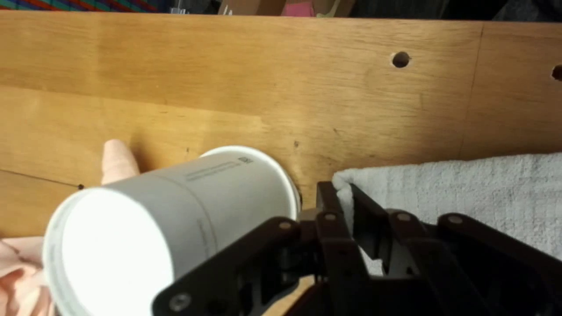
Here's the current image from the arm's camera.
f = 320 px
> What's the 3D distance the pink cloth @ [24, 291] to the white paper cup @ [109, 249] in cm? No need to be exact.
20 centimeters.
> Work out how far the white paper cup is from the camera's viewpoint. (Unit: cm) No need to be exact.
13 centimeters.
